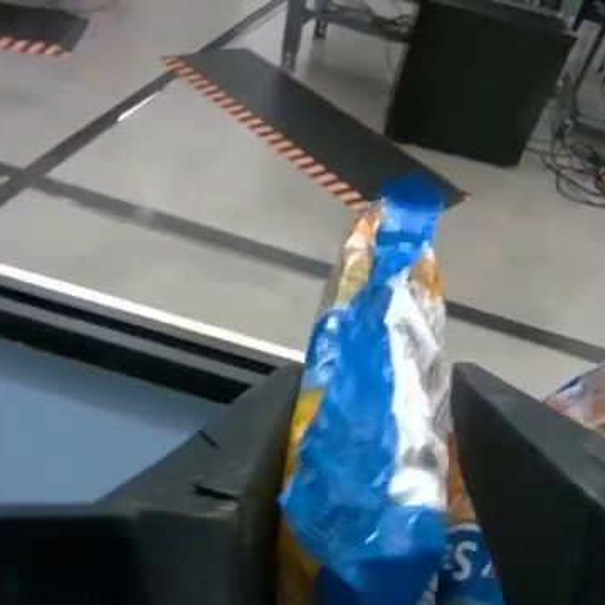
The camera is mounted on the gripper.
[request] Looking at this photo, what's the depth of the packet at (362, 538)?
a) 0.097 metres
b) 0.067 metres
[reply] b)
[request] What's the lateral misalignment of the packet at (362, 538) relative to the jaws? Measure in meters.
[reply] left 0.007 metres
